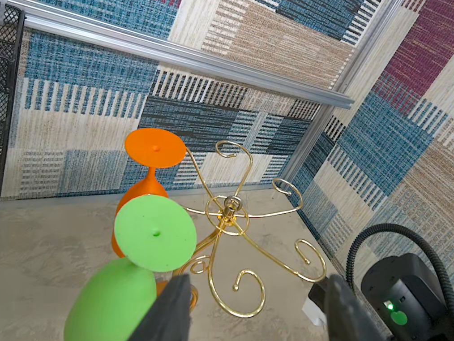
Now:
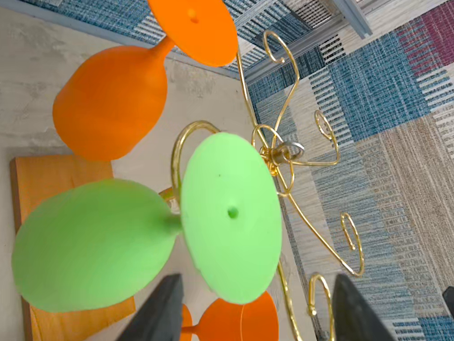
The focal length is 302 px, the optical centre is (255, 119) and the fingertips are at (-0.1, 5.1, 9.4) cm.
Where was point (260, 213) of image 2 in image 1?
[176, 229]
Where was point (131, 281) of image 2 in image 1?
[132, 313]
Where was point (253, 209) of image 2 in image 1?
[171, 228]
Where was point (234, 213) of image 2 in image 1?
[158, 233]
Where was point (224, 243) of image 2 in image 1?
[157, 249]
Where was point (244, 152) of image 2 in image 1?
[160, 201]
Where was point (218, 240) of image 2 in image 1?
[149, 249]
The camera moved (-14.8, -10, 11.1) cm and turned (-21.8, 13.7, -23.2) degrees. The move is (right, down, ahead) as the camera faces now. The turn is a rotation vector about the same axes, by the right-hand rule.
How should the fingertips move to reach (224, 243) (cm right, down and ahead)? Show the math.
Same point in image 1: (157, 249)
Lens distortion: small
Corrected for the turn = (157, 249) rotated by (21.8, -13.7, 23.2) degrees = (55, 71)
Parallax in y = 71 - 243 = -172 px
Pixels from centre = 71 - 119 = -48 px
Depth = (focal length * move down - pixels from centre * move ahead) / parallax = (302 * (-10) - (-48) * 11.1) / (-172) = (-3020 - (-532.8)) / (-172) = -2487.2 / (-172) = 14.5 cm
Right of the camera ~ -1.5 cm
Down from the camera ~ 5.6 cm
From the fingertips = (right, down, depth) - fingertips = (-1.5, 5.6, 14.5) - (-0.1, 5.1, 9.4) = (-1.4, 0.5, 5.1) cm
Would closing now pinch that exact spot? no
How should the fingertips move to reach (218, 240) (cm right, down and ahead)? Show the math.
Same point in image 1: (149, 249)
Lens distortion: small
Corrected for the turn = (149, 249) rotated by (21.8, -13.7, 23.2) degrees = (45, 68)
Parallax in x = 45 - 218 = -173 px
Pixels from centre = 45 - 255 = -210 px
Depth = (focal length * move right - pixels from centre * move ahead) / parallax = (302 * (-14.8) - (-210) * 11.1) / (-173) = (-4469.6 - (-2331)) / (-173) = -2138.6 / (-173) = 12.4 cm
Right of the camera ~ -1.5 cm
Down from the camera ~ 4.7 cm
From the fingertips = (right, down, depth) - fingertips = (-1.5, 4.7, 12.4) - (-0.1, 5.1, 9.4) = (-1.4, -0.4, 3.0) cm
Would closing now pinch that exact spot? no
